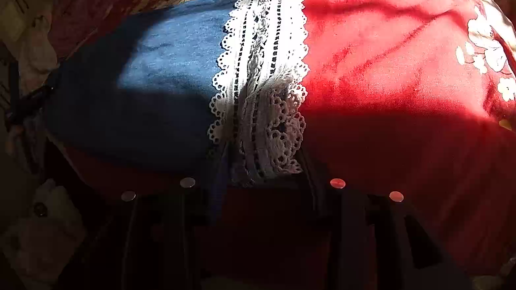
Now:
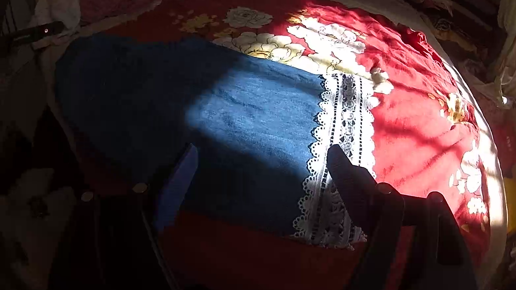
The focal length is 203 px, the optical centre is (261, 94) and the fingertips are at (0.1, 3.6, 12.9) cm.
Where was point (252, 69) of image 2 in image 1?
[170, 15]
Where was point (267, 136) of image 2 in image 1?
[171, 65]
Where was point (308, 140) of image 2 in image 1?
[216, 54]
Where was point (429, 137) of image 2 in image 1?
[404, 6]
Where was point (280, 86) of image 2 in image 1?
[191, 15]
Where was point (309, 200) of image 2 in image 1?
[222, 125]
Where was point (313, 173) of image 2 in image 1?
[221, 90]
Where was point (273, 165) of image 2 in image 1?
[175, 93]
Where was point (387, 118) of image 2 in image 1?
out of view
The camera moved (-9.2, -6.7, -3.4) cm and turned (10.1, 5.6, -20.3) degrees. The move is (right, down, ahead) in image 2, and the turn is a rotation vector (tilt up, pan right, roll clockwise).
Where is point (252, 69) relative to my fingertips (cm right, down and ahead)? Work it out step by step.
Match in image 1: (170, 15)
Lens distortion: too large to triangulate
Estimated depth ~ 26.8 cm
Right of the camera = (x - centre x) * depth / focal length = (252 - 261) * 26.8 / 203 = -1.2 cm
Down from the camera = (y - centre y) * depth / focal length = (69 - 94) * 26.8 / 203 = -3.3 cm
Offset = (right, down, depth) - fingertips = (-1.2, -3.3, 26.8) - (0.1, 3.6, 12.9) = (-1.3, -6.9, 13.9) cm
Between the fingers? no
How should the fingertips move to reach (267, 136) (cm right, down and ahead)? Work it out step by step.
Match in image 1: (171, 65)
Lens distortion: small
Corrected for the turn = (171, 65) rotated by (-10.1, -5.6, 20.3) degrees = (159, 66)
Shift in x = 159 - 267 = -108 px
Pixels from centre = 159 - 261 = -102 px
Depth = (focal length * move right - pixels from centre * move ahead) / shift = (203 * (-9.2) - (-102) * (-3.4)) / (-108) = (-1867.6 - 346.8) / (-108) = -2214.4 / (-108) = 20.5 cm
Right of the camera = (x - centre x) * depth / focal length = (267 - 261) * 20.5 / 203 = 0.6 cm
Down from the camera = (y - centre y) * depth / focal length = (136 - 94) * 20.5 / 203 = 4.2 cm
Offset = (right, down, depth) - fingertips = (0.6, 4.2, 20.5) - (0.1, 3.6, 12.9) = (0.5, 0.6, 7.6) cm
Between the fingers? no
